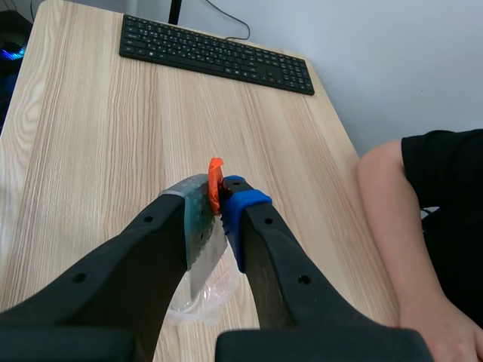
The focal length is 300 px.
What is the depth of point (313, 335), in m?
0.04
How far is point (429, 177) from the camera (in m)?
0.46
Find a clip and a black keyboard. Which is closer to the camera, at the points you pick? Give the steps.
Clip: at (215, 185), depth ~ 12.7 cm
Black keyboard: at (215, 53), depth ~ 60.8 cm
Comparison: 12.7 < 60.8
Closer: clip
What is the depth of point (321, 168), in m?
0.55
